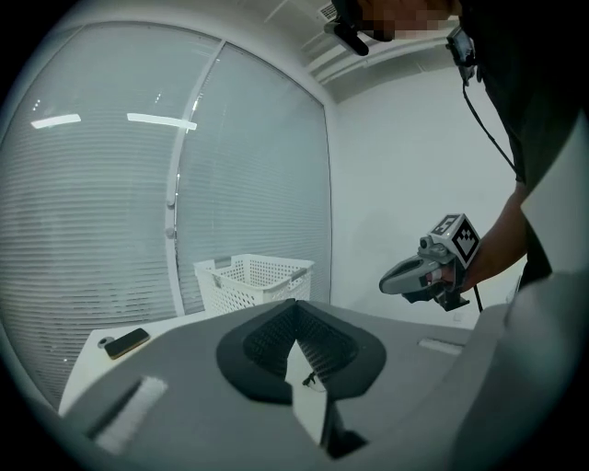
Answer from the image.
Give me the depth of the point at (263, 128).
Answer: 68.6 centimeters
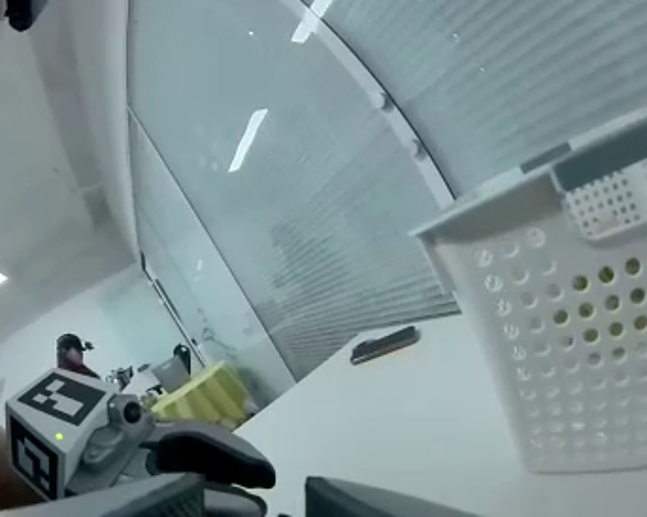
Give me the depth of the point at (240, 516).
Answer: 12.0 centimeters
